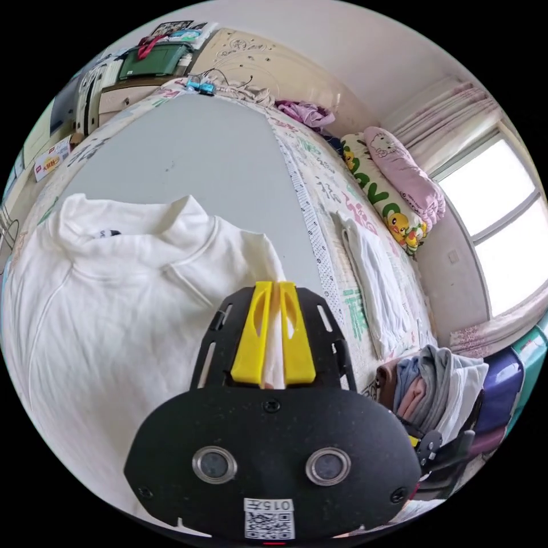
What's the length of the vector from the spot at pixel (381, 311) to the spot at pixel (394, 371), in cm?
About 15.1 centimetres, straight-line.
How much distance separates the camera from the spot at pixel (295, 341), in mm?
It's 76 millimetres away.
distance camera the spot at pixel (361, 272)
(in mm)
The depth is 363 millimetres.
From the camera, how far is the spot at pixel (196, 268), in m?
About 0.164 metres.
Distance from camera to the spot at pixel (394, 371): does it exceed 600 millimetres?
no
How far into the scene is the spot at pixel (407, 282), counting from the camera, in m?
It's 0.671 metres away.
